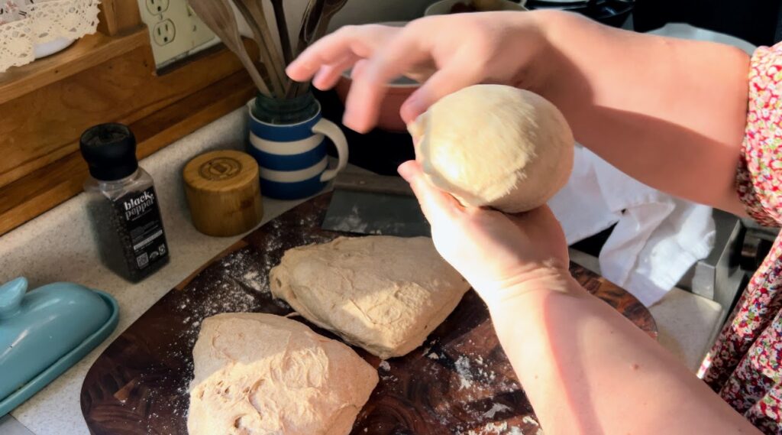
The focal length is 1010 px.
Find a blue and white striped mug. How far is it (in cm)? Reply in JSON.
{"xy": [295, 155], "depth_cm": 105.3}
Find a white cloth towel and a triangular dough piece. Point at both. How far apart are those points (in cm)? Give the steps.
White cloth towel: at (638, 229), depth ≈ 101.8 cm
Triangular dough piece: at (370, 290), depth ≈ 92.6 cm
Difference in the image plane ≈ 27.3 cm
Depth difference = 101.8 - 92.6 = 9.2 cm
Straight-line distance = √(difference in the image plane² + depth difference²) = √(27.3² + 9.2²) = 28.8 cm
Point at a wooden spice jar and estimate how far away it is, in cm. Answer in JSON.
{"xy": [224, 193], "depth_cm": 100.0}
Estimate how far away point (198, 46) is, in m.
1.051
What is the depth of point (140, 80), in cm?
98.6
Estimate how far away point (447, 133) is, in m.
0.750
